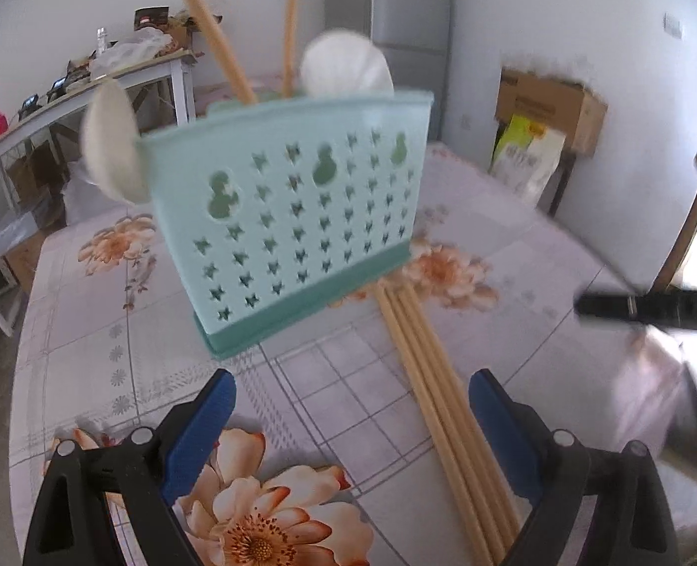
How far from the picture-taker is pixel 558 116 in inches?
35.87

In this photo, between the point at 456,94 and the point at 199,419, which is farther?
the point at 456,94

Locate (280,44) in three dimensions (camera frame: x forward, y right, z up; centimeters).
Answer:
(155.6, -45.3, 160.8)

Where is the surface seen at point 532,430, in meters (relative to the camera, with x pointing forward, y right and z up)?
(0.070, 0.054, -0.042)

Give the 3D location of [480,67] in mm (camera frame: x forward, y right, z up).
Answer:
(1404, 804, 1328)

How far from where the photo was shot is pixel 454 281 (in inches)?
9.88

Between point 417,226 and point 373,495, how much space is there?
0.261 meters

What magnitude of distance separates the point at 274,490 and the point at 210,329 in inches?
3.95

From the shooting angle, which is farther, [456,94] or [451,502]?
[456,94]

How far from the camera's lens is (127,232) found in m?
0.300

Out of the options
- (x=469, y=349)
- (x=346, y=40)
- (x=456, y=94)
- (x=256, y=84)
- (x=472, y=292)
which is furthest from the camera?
(x=456, y=94)

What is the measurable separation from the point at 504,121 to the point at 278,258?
1.472 metres

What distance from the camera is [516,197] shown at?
40.0 centimetres

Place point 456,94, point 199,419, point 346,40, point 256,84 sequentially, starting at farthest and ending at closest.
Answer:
1. point 456,94
2. point 256,84
3. point 346,40
4. point 199,419

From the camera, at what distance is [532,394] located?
167mm

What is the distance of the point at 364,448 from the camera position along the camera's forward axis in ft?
0.480

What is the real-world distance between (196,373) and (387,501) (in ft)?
0.455

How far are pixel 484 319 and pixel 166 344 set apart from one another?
0.787 ft

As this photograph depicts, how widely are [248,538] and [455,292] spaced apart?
0.744 ft

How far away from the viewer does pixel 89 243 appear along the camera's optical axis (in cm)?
28.3

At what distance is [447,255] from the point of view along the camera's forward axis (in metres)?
0.279

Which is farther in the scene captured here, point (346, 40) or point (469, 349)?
point (469, 349)

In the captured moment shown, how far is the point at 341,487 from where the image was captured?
0.424 feet
